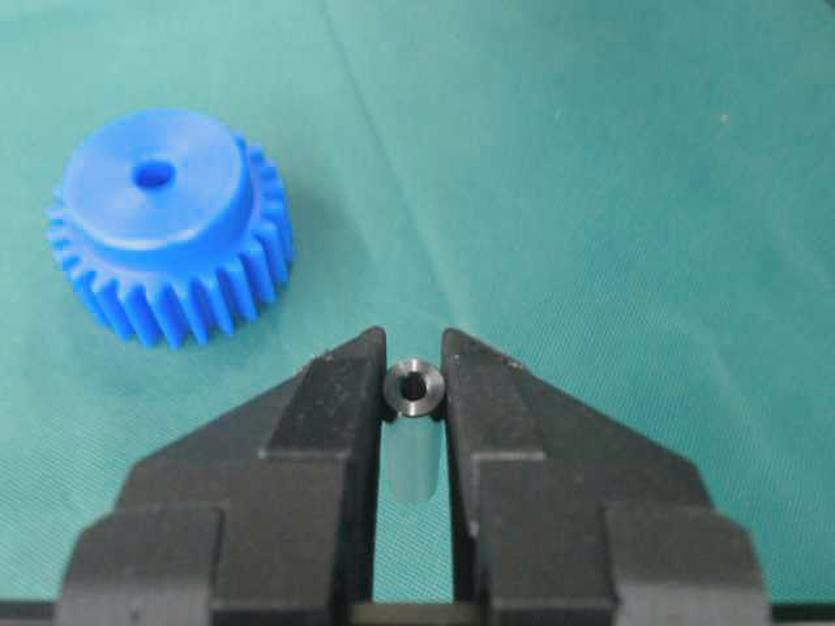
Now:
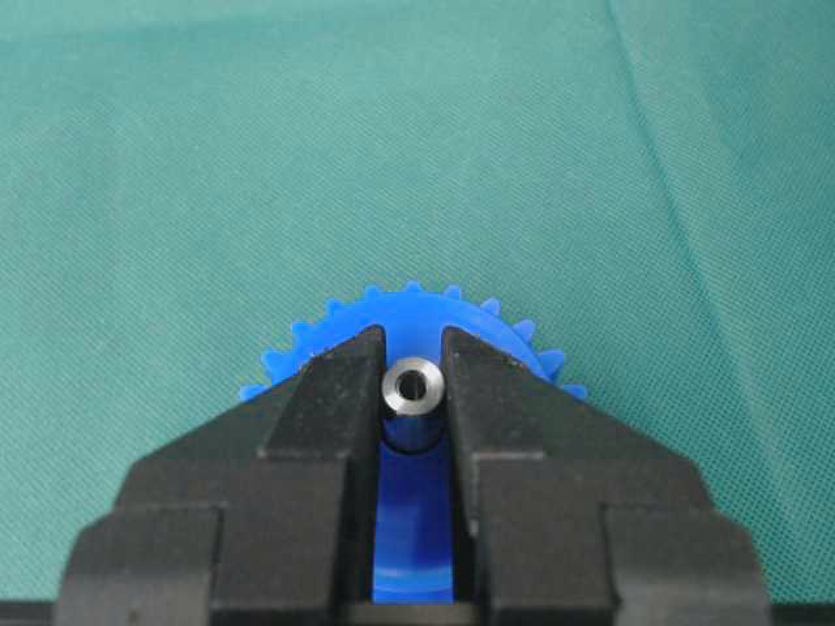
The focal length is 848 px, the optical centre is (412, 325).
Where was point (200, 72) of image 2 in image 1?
[31, 46]
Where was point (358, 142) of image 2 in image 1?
[143, 74]
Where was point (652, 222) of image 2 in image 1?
[342, 97]
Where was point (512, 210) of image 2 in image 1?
[249, 101]
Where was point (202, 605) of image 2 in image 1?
on the gripper
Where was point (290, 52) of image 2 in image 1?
[94, 27]
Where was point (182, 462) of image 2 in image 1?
on the gripper
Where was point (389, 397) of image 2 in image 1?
moved
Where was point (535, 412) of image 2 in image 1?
on the gripper
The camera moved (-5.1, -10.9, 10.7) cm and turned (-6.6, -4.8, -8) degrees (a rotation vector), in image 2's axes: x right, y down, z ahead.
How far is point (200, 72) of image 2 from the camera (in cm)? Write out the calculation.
In image 1: (31, 46)
Lens distortion: small
Corrected for the turn = (31, 46) rotated by (6.6, 4.8, 8) degrees = (147, -103)
Parallax in y = -103 - 72 = -175 px
Pixels from centre = -103 - 325 = -428 px
Depth = (focal length * move down - pixels from centre * move ahead) / parallax = (848 * (-10.9) - (-428) * 10.7) / (-175) = (-9243.2 - (-4579.6)) / (-175) = -4663.6 / (-175) = 26.6 cm
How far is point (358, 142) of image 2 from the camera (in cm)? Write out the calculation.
In image 1: (143, 74)
Lens distortion: small
Corrected for the turn = (143, 74) rotated by (6.6, 4.8, 8) degrees = (254, -61)
Parallax in y = -61 - 142 = -203 px
Pixels from centre = -61 - 325 = -386 px
Depth = (focal length * move down - pixels from centre * move ahead) / parallax = (848 * (-10.9) - (-386) * 10.7) / (-203) = (-9243.2 - (-4130.2)) / (-203) = -5113 / (-203) = 25.2 cm
